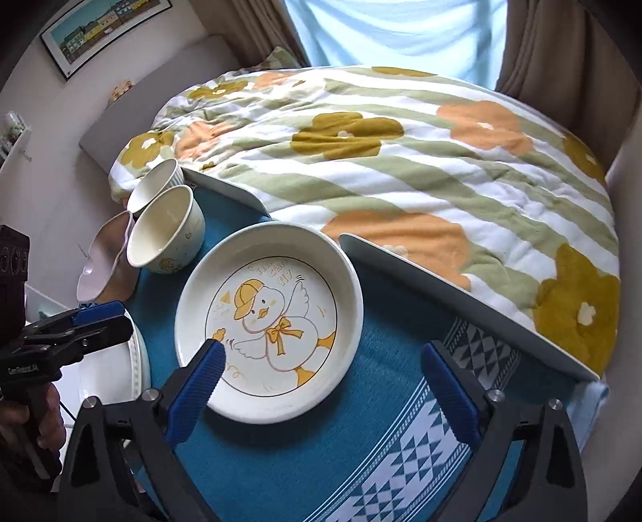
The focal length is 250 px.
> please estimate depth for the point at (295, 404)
15.6 centimeters
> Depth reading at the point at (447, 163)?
44.2 centimeters
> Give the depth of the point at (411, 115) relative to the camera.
54.6 centimeters
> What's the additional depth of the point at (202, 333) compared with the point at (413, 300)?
2.8 centimeters
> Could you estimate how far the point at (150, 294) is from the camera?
26.8 centimeters
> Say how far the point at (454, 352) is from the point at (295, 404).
12.3 centimeters
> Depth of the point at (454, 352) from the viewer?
16.2 centimeters
